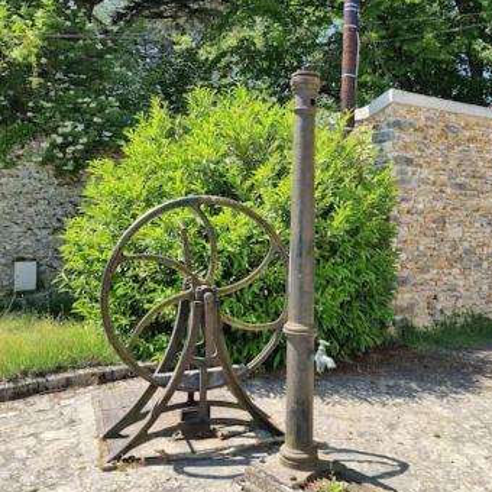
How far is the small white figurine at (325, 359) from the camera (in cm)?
470.7
